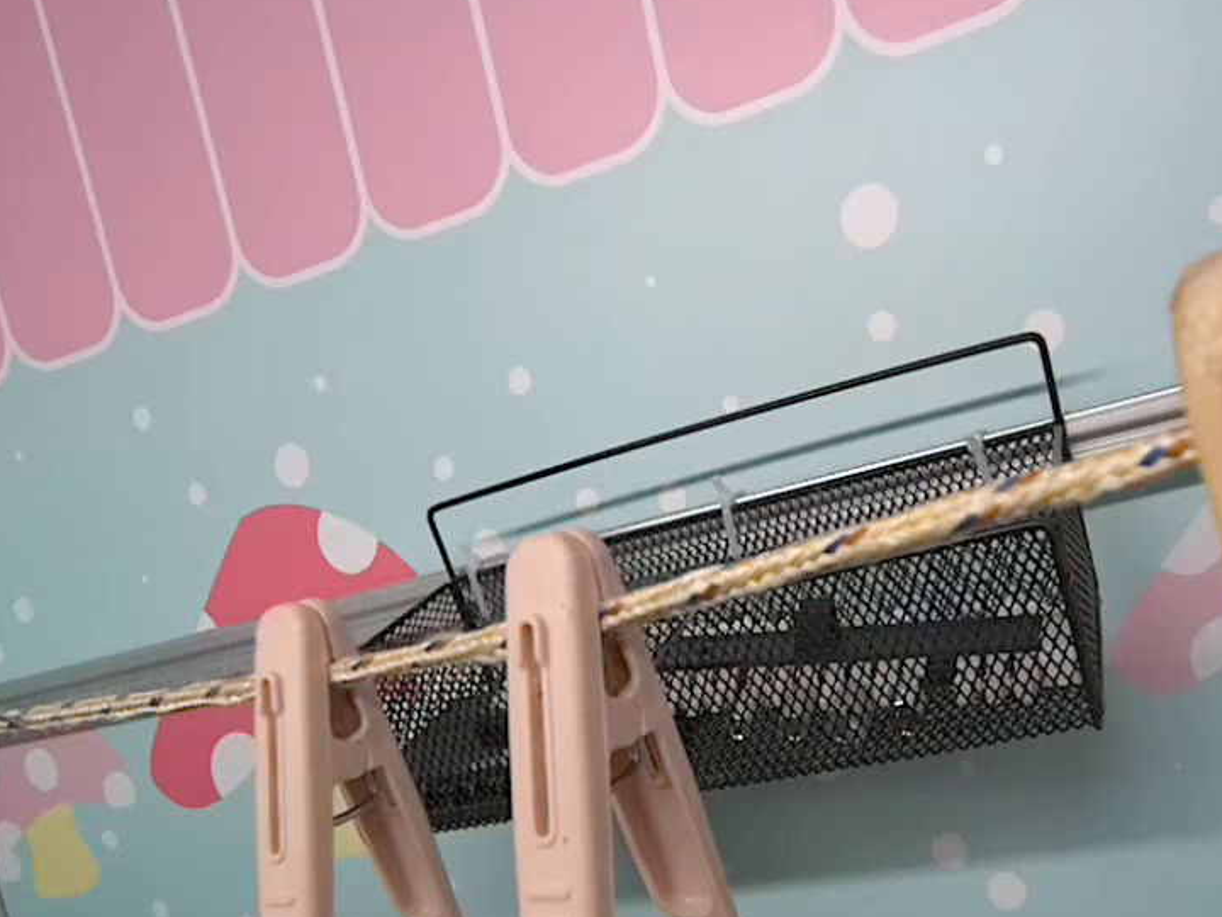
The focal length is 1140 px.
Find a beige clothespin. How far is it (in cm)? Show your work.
Location: (589, 720)
Endpoints: (516, 826), (690, 769)
Apparent size = √((690 − 516)² + (826 − 769)²) = 183 px
Real size ≈ 2.6 cm
Depth = focal length × real size ÷ apparent size = 1140 × 2.6 ÷ 183 = 16.2 cm
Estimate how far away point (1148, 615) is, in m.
0.594
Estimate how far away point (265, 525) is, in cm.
77.7
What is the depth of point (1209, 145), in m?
0.544
